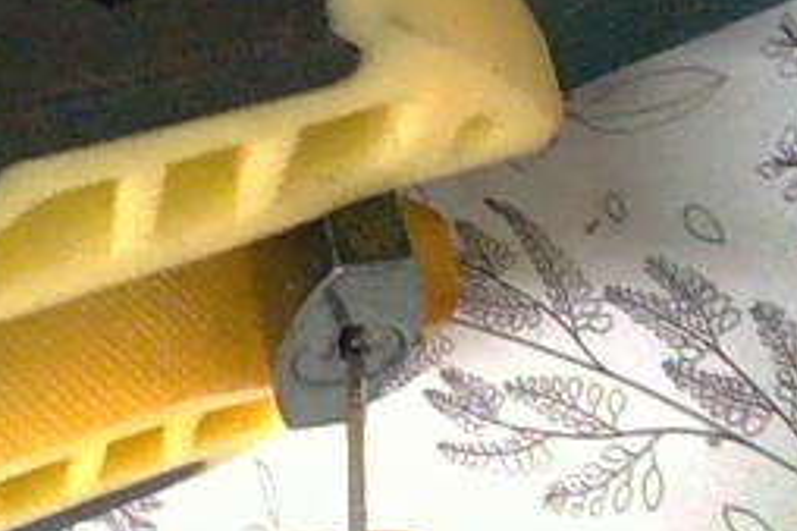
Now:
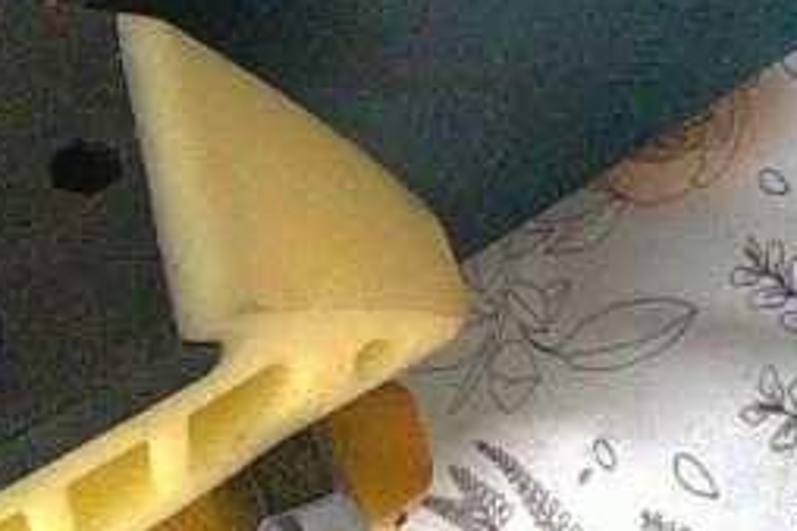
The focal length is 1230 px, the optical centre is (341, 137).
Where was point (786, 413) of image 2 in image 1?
out of view
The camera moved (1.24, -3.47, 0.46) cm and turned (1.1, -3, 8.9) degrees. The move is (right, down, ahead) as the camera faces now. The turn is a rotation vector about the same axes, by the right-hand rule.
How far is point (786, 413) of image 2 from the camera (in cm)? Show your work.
Same point in image 1: out of view, so can't triangulate
Depth by eye ≈ 14.1 cm
